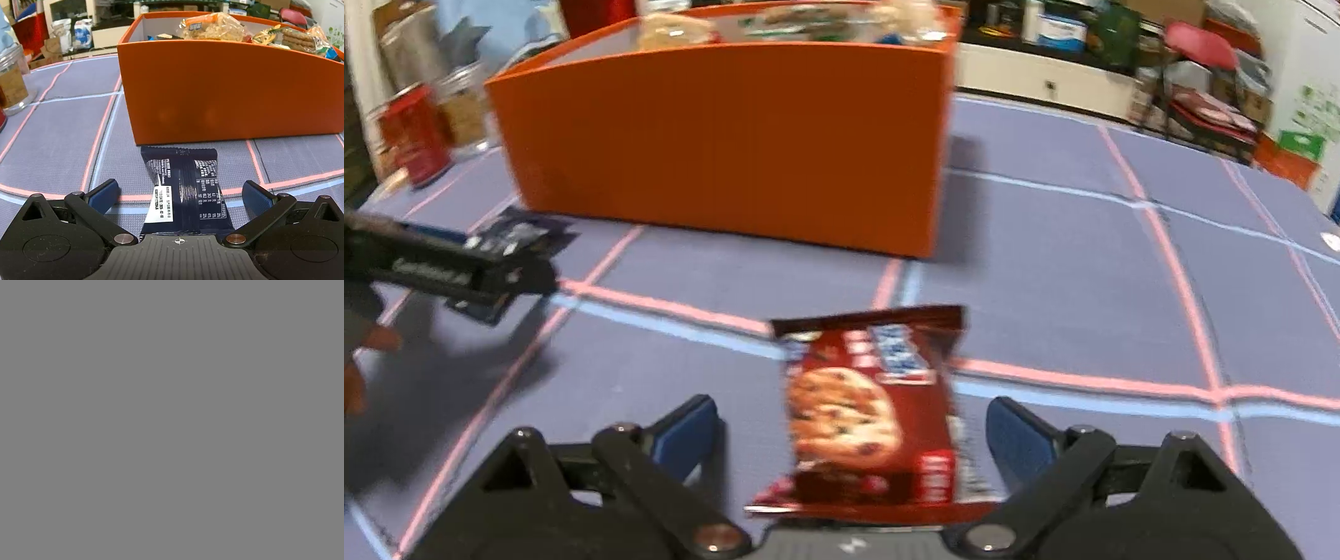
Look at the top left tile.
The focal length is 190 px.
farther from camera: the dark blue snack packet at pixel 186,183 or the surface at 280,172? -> Probably the surface at 280,172.
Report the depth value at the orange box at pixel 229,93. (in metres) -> Depth: 0.147 metres.
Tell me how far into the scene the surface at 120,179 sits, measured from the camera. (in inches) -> Somewhere near 6.4 inches.
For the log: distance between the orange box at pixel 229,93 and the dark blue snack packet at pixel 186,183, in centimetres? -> 7.9 centimetres
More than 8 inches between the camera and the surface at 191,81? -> no
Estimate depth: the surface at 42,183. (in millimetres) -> Roughly 158 millimetres from the viewpoint.
